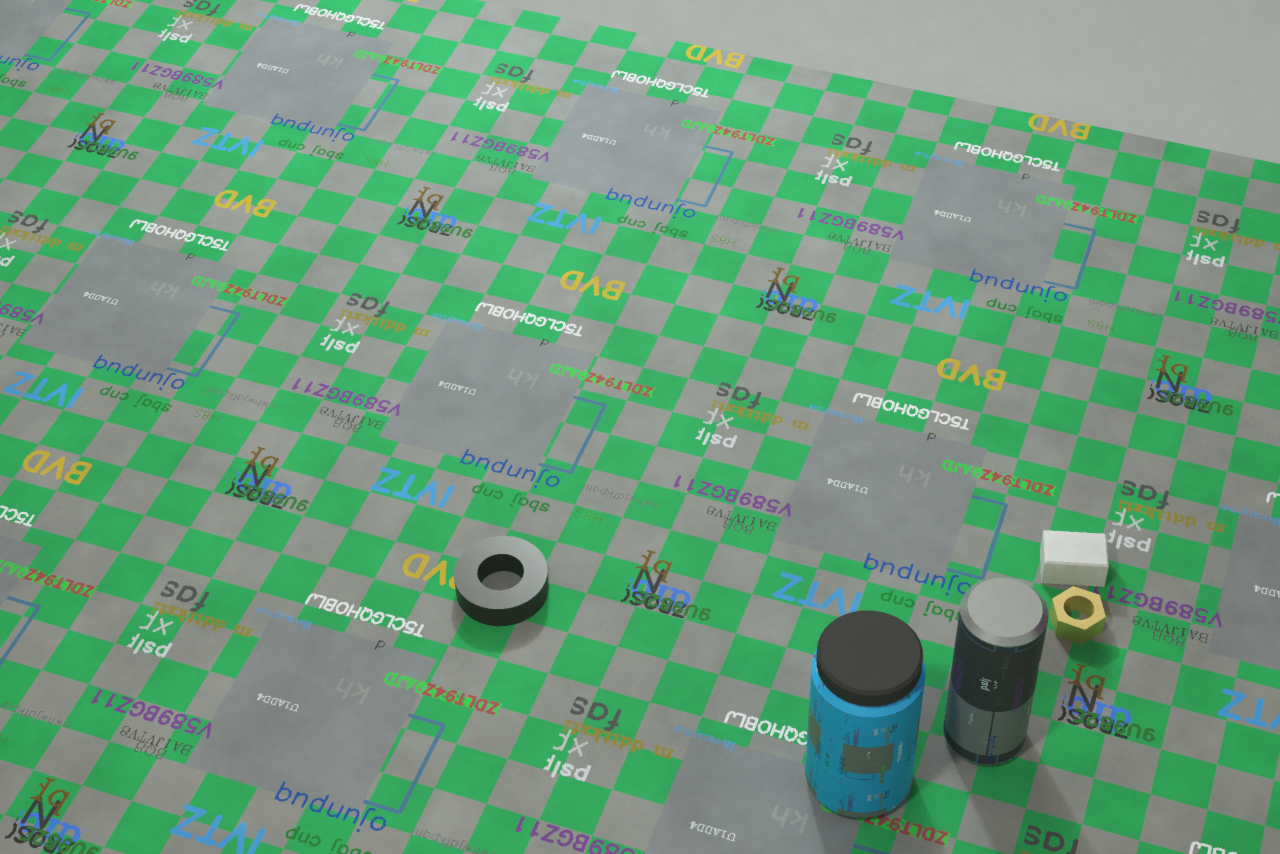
Test: the block at x=1074, y=558 width greater than 0.31 feet?
[A] Yes
[B] No
B
Tell me if the jar at x=864, y=713 is wider than 0.28 feet.
[A] No
[B] Yes
A
i need the depth for the nut at x=1082, y=605
[A] 8 feet
[B] 5 feet
[C] 23 feet
[D] 14 feet
B
Determine whether the can at x=994, y=669 is narrower than 0.3 feet.
[A] Yes
[B] No
A
